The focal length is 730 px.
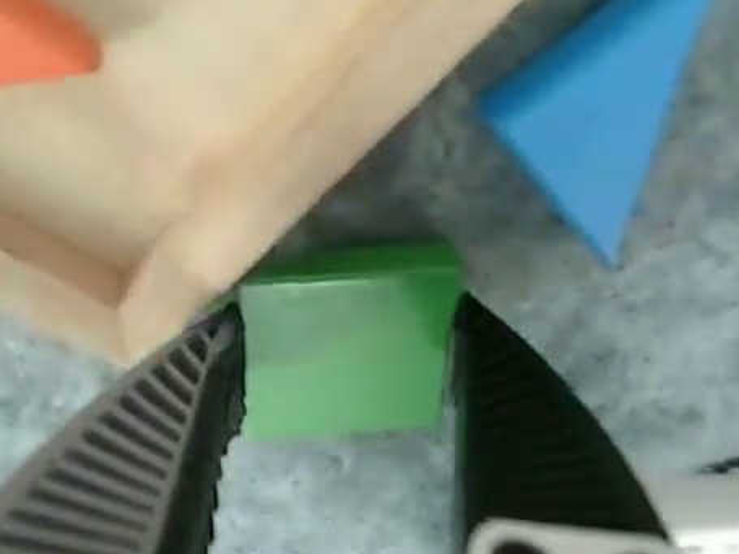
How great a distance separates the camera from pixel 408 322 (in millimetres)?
121

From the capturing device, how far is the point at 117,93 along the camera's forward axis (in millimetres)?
93

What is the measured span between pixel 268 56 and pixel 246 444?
80mm

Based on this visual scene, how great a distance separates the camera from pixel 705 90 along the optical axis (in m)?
0.11

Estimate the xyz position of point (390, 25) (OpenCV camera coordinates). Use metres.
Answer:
(0.003, -0.030, 0.087)

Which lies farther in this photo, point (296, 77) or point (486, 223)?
point (486, 223)

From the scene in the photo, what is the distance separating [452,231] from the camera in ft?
0.40

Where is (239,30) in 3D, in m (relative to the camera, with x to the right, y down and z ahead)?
(-0.016, -0.031, 0.091)

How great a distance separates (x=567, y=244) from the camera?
0.419 feet

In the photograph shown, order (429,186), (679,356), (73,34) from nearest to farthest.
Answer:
(73,34)
(429,186)
(679,356)

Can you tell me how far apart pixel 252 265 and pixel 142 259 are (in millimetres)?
17

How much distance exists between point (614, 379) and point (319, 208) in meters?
0.08

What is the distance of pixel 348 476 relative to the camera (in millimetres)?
157

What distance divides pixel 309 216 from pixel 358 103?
0.089 ft

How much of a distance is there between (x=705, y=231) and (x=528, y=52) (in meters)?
0.05

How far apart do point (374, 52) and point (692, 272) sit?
8.1 cm

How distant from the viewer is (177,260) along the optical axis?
0.343ft

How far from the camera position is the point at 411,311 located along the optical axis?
12.0 centimetres

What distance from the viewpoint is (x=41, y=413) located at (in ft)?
0.42

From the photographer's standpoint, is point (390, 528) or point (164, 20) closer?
point (164, 20)

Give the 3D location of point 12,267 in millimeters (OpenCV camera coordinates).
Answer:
(-50, -1, 100)

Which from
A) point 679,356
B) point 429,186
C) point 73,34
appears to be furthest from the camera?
point 679,356

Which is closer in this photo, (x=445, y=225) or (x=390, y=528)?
(x=445, y=225)
